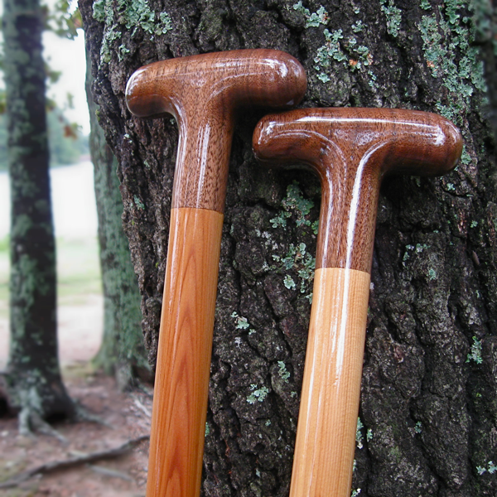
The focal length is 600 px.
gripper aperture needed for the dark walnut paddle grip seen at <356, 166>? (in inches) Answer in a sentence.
That'd be about 4.3 inches.
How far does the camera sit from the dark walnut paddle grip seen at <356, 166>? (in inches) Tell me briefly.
Maybe 12.9 inches.
